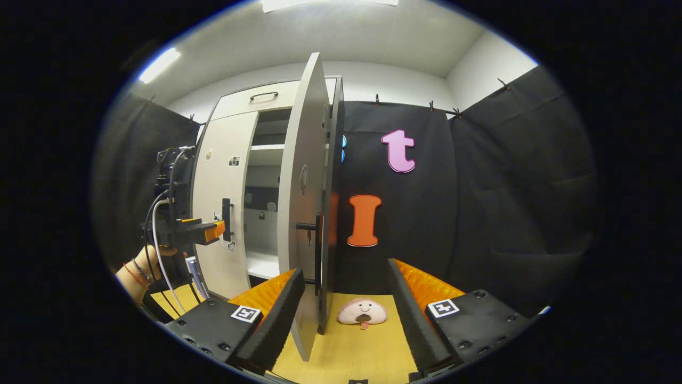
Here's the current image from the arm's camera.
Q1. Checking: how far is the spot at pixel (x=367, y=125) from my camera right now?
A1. Depth: 1017 millimeters.

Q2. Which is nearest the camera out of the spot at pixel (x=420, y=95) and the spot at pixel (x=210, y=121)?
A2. Should be the spot at pixel (x=210, y=121).

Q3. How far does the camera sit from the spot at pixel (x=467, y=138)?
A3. Roughly 905 millimeters from the viewpoint.

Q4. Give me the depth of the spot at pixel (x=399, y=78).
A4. It's 1322 millimeters away.

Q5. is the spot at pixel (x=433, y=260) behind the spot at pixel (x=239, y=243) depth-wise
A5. Yes

